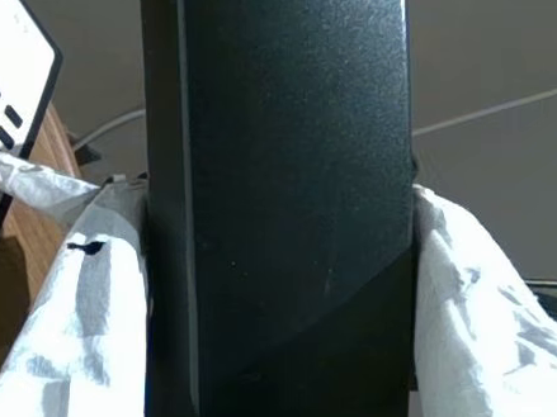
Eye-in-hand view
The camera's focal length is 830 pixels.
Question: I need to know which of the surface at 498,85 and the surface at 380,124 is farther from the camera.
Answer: surface at 498,85

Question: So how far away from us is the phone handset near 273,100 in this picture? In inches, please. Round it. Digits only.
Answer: 4

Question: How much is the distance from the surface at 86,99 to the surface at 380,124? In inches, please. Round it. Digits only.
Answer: 34

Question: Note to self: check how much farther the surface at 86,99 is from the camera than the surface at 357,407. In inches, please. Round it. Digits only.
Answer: 32

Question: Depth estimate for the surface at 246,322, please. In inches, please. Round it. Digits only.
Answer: 4

